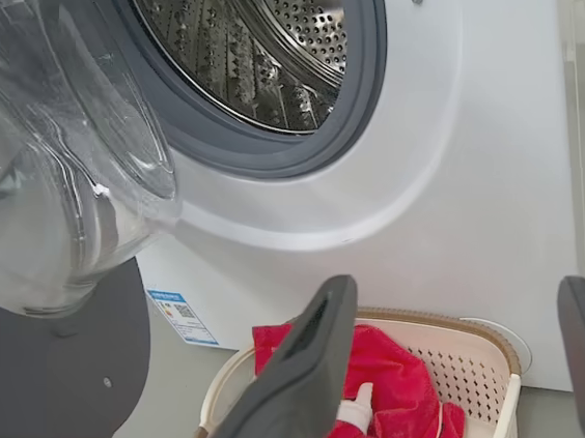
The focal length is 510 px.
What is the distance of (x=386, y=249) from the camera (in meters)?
0.515

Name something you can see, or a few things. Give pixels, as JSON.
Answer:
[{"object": "basket", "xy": [502, 417]}]

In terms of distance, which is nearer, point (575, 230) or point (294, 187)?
point (575, 230)

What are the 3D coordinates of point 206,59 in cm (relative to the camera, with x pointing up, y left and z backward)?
(23.0, 11.8, -81.4)

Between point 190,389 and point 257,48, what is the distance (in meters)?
0.541

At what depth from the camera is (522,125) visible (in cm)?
36.4

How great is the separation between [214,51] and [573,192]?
1.977ft

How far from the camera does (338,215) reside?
1.797ft

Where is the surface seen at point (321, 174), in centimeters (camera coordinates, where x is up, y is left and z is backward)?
(4.5, -2.8, -53.1)

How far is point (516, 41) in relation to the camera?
0.333m

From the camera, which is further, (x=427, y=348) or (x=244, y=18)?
(x=244, y=18)

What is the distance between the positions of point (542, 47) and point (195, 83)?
1.418ft

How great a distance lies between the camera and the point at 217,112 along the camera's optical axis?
0.645m

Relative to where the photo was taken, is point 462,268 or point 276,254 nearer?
point 462,268

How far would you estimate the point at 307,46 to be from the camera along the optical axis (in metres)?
0.884

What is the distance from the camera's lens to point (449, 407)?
54.6 cm

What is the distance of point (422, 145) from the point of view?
0.440 metres

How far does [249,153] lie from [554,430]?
0.456m
